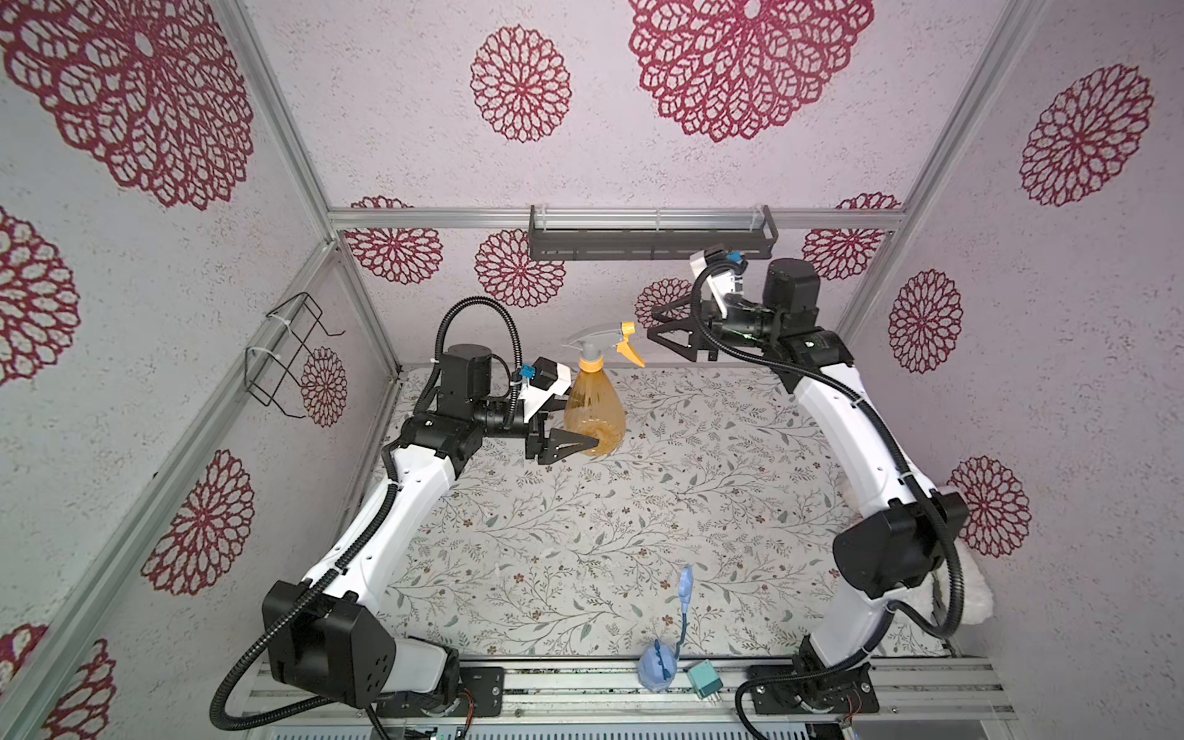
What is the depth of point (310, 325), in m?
0.85
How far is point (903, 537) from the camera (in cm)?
45.6
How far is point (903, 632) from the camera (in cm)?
81.5
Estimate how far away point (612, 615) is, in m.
0.83
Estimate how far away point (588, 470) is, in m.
1.03
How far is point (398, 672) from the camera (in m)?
0.54
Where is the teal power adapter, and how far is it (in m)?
(708, 682), 0.745 m
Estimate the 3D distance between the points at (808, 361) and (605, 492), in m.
0.55
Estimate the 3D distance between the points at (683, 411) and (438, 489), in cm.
74.8
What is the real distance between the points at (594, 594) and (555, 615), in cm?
8.0
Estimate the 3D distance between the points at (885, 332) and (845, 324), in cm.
10.7
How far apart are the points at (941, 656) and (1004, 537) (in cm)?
23.2
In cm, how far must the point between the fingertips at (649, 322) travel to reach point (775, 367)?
19.2
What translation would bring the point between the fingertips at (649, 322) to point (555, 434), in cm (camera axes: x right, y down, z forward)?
-13.3, 16.3, -7.5
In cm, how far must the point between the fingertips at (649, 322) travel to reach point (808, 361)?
22.8
